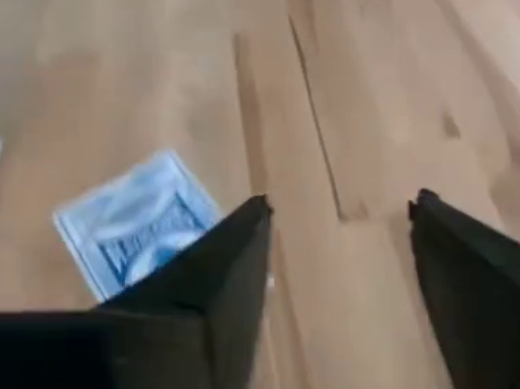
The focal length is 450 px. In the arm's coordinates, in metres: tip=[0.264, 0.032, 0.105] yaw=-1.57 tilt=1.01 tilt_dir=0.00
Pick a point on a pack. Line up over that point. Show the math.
Pack: at (137, 226)
Spot straight below the gripper: (329, 340)
Offset right in the picture ≈ -0.090 m
Offset up in the picture ≈ 0.045 m
Picture right, in the arm's axes = (cos(yaw), sin(yaw)) = (cos(-1.57), sin(-1.57)) = (0.001, -1.000)
Picture up, in the arm's axes = (-sin(yaw), cos(yaw)) = (1.000, 0.001)
Move = offset right × picture right + offset up × picture up = -0.090 × (0.001, -1.000) + 0.045 × (1.000, 0.001) = (0.045, 0.090) m
Target = tip + move = (0.264, 0.032) + (0.045, 0.090) = (0.309, 0.122) m
Distance to move = √(0.045² + 0.090²) = 0.101 m
Lined up before moving (within 0.02 m)? 0.101 ≥ 0.02, so no
